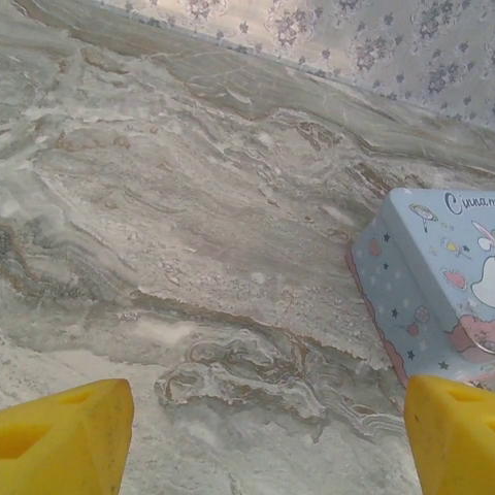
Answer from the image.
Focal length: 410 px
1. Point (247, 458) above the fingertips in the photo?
no
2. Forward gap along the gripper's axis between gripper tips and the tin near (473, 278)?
15.7 cm
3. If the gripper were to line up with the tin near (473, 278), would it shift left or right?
right
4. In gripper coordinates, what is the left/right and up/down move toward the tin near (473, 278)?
right 13.3 cm, down 5.7 cm
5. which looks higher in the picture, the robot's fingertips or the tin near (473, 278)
the tin near (473, 278)
